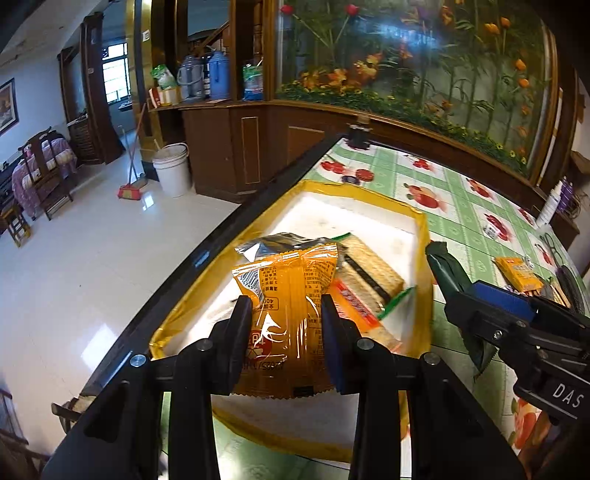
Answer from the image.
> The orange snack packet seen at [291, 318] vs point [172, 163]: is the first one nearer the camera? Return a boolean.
True
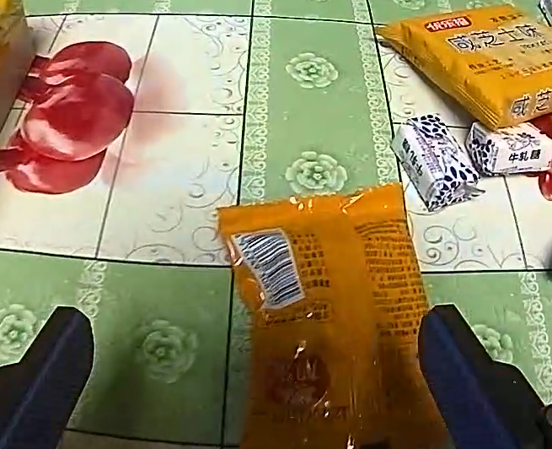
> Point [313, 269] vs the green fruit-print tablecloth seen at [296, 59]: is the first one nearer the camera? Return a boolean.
True
